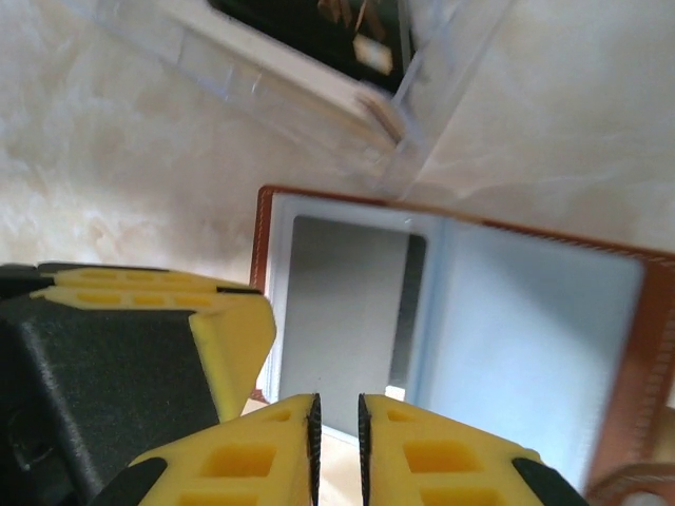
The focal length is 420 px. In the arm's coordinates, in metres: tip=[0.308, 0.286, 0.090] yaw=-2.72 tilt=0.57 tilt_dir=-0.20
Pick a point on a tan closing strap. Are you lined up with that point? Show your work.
Tan closing strap: at (652, 479)
Where the gripper would land: (422, 332)
Gap right in the image ≈ 0.073 m
Gap up in the image ≈ -0.038 m
Image right, in the arm's axes = (cos(yaw), sin(yaw)) = (cos(-2.72), sin(-2.72)) = (-0.912, -0.409)
Image up, in the arm's axes = (-sin(yaw), cos(yaw)) = (0.409, -0.912)
Move = gap right * image right + gap up * image up = 0.073 * (-0.912, -0.409) + (-0.038) * (0.409, -0.912) = (-0.082, 0.005) m
New position = tip + move = (0.308, 0.286) + (-0.082, 0.005) = (0.226, 0.291) m
Length of the move = sqrt((-0.082)^2 + 0.005^2) = 0.082 m
Lined up (within 0.02 m)? 0.082 >= 0.02, so no
